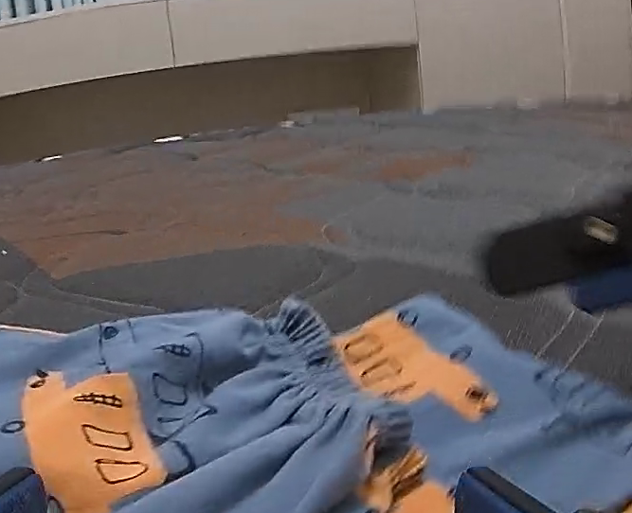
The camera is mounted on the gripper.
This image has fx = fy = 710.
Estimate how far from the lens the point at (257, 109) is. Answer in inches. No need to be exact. It's roughly 90 in from the lens.
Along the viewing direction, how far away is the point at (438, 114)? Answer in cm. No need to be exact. Around 135 cm.
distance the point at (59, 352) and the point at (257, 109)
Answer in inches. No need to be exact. Best guess: 83 in.
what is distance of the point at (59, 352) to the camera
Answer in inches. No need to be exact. The point at (59, 352) sits about 10 in away.
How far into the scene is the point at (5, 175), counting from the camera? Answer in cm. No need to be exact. Depth: 119 cm.
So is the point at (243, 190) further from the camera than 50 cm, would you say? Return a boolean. true
